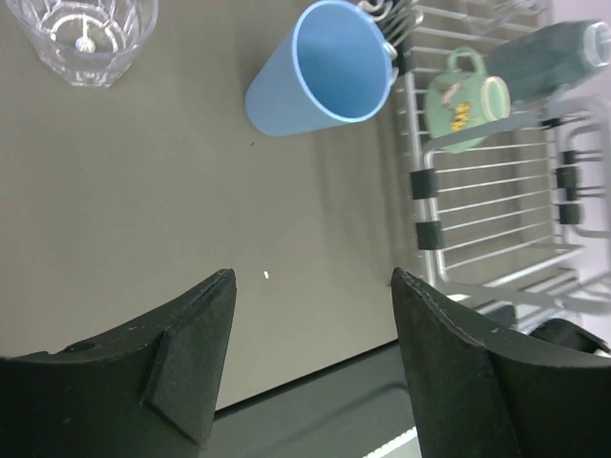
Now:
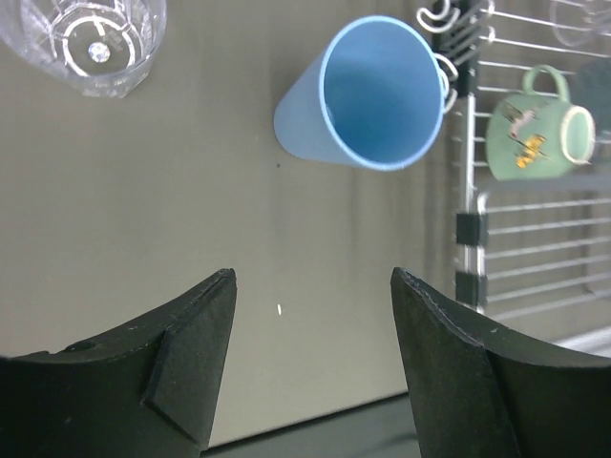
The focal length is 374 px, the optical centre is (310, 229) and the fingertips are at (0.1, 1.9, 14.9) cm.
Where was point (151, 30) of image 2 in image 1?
[138, 23]
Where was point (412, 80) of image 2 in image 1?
[362, 56]
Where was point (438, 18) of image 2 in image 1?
[375, 9]
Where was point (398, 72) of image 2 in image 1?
[350, 50]
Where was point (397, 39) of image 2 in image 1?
[348, 20]
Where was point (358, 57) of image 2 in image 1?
[317, 39]
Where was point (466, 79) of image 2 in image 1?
[403, 60]
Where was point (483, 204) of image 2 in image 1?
[430, 160]
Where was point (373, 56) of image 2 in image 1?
[329, 37]
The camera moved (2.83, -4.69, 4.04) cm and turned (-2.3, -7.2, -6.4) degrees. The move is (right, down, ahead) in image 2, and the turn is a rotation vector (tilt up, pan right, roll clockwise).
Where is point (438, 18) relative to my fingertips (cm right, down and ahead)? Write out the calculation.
Match in image 1: (375, 9)
Lens distortion: small
Without the rotation = (375, 9) rotated by (2.3, 7.2, 6.4) degrees = (454, -8)
Disparity in y = -8 - 18 = -26 px
Pixels from centre = -8 - 229 = -237 px
Depth = (focal length * move down - pixels from centre * move ahead) / disparity = (374 * (-4.69) - (-237) * 4.04) / (-26) = (-1754.06 - (-957.48)) / (-26) = -796.58 / (-26) = 30.6 cm
Right of the camera ≈ 10.6 cm
Down from the camera ≈ -17.5 cm
Offset = (right, down, depth) - fingertips = (10.6, -17.5, 30.6) - (0.1, 1.9, 14.9) = (10.5, -19.4, 15.7) cm
Would closing now pinch that exact spot? no
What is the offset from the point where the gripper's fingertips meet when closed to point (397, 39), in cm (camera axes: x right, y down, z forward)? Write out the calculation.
Match in image 1: (348, 20)
Lens distortion: small
Without the rotation = (348, 20) rotated by (2.3, 7.2, 6.4) degrees = (423, 3)
Disparity in y = 3 - 39 = -36 px
Pixels from centre = 3 - 229 = -226 px
Depth = (focal length * move down - pixels from centre * move ahead) / disparity = (374 * (-4.69) - (-226) * 4.04) / (-36) = (-1754.06 - (-913.04)) / (-36) = -841.02 / (-36) = 23.4 cm
Right of the camera ≈ 5.5 cm
Down from the camera ≈ -12.0 cm
Offset = (right, down, depth) - fingertips = (5.5, -12.0, 23.4) - (0.1, 1.9, 14.9) = (5.4, -13.9, 8.5) cm
Would closing now pinch that exact spot? no
